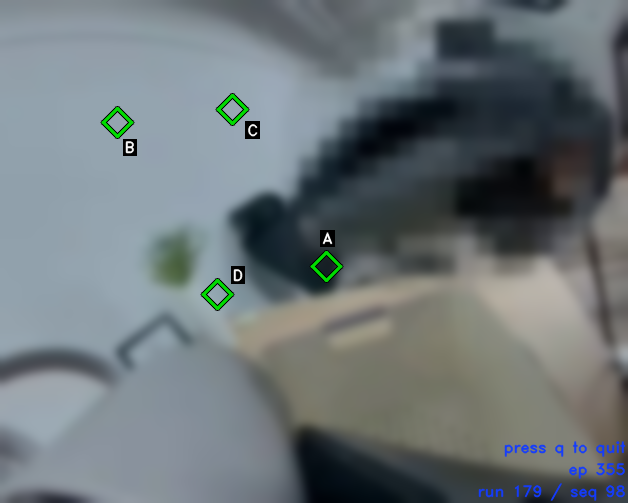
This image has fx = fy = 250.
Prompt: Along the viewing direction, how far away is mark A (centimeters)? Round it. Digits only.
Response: 129

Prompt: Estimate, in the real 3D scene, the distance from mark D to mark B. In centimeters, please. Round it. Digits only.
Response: 83

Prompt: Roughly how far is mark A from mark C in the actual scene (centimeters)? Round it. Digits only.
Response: 115

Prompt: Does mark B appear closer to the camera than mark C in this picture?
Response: Yes

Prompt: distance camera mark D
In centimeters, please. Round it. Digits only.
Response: 100

